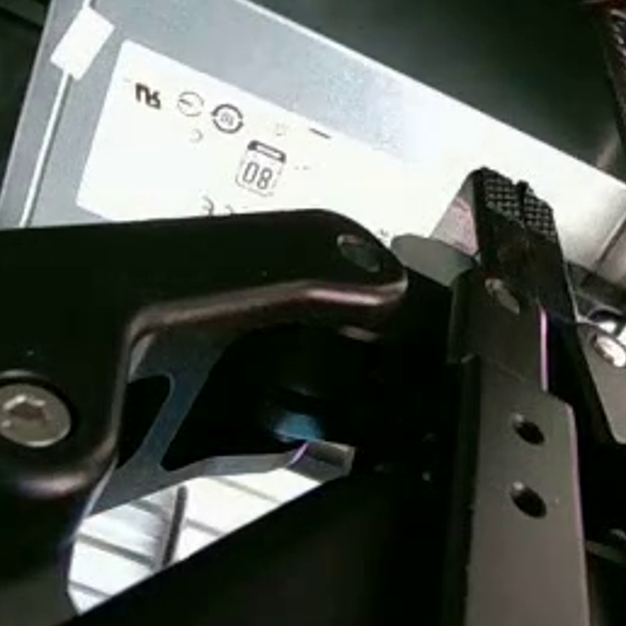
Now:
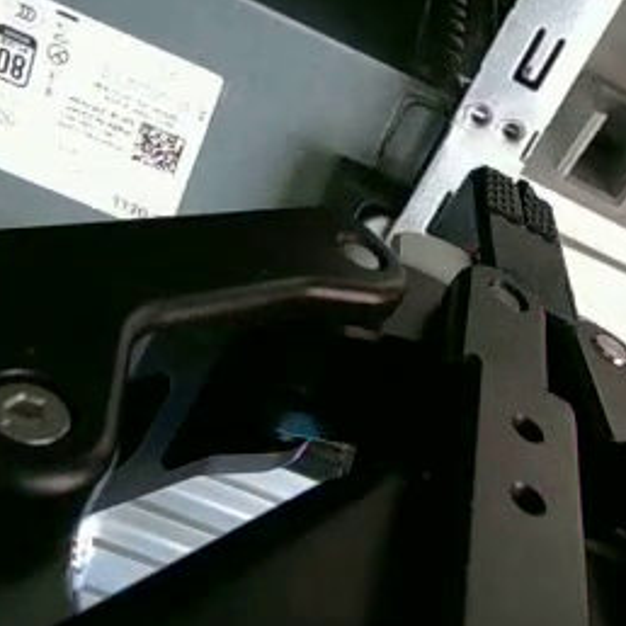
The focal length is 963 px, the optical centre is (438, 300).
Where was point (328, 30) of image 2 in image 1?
[564, 147]
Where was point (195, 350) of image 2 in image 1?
on the gripper
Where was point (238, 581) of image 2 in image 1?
on the gripper
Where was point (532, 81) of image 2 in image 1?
out of view
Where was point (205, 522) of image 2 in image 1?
hidden
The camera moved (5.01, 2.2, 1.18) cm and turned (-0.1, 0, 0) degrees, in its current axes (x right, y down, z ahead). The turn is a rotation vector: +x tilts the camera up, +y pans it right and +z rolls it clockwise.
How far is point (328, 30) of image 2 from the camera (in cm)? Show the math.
In image 1: (564, 147)
Lens distortion: small
With the camera's turn undone = (564, 147) rotated by (0.1, 0, 0) degrees = (564, 145)
Shift in x = 564 - 328 = 236 px
Pixels from centre = 564 - 438 = 126 px
Depth = (focal length × move right - pixels from centre × move ahead) / shift = (963 × 5.01 - 126 × 1.18) / 236 = (4824.63 - 148.68) / 236 = 4675.95 / 236 = 19.8 cm
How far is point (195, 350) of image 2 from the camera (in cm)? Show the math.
In image 1: it moves with the camera, so can't triangulate
Depth by eye ≈ 9.7 cm
